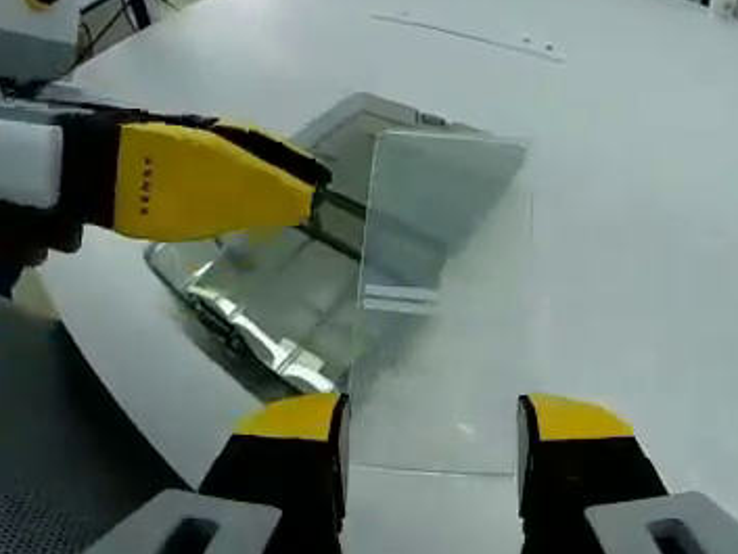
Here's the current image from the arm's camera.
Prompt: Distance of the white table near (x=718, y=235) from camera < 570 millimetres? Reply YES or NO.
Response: YES

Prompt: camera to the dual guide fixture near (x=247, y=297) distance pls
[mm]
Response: 296 millimetres

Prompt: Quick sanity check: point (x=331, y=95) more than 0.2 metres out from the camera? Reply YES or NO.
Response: YES

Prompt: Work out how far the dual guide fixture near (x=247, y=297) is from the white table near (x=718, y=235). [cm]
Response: 37.1 centimetres

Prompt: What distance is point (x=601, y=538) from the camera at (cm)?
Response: 5.1 centimetres

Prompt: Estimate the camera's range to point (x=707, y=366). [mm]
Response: 221 millimetres

